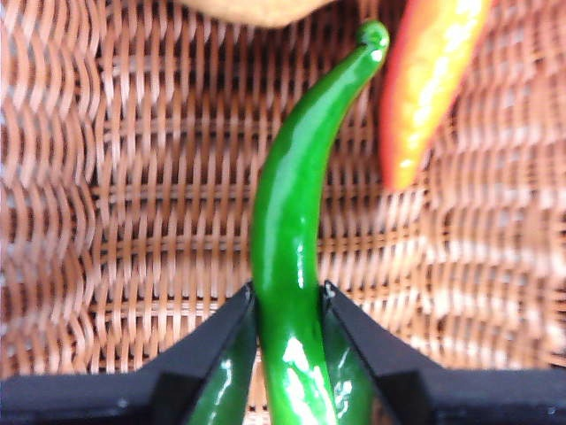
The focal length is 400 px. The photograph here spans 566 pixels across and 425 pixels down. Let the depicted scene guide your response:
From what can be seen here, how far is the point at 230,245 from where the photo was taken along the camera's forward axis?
6.26 inches

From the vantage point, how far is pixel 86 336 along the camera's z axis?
14.7 centimetres

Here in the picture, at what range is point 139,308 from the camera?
0.505 ft

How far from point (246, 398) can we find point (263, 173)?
0.204 ft

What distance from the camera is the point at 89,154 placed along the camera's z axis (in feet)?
0.484

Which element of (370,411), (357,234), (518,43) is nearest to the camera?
(370,411)

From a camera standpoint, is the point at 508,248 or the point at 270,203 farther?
the point at 508,248

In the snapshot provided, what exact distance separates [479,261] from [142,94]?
144 millimetres

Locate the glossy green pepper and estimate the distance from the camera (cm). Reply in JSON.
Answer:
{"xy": [287, 230], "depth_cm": 11.3}

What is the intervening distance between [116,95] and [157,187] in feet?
0.120

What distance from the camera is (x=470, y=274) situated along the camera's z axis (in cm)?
16.1

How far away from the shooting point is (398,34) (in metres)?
0.146

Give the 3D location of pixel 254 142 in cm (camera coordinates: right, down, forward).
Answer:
(-1.4, -2.8, 15.9)

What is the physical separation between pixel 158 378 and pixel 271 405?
0.140 ft

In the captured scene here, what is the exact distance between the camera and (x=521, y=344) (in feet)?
0.483

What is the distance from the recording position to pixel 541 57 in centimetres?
13.4

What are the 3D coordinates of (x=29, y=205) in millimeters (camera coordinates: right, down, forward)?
(-79, -2, 122)
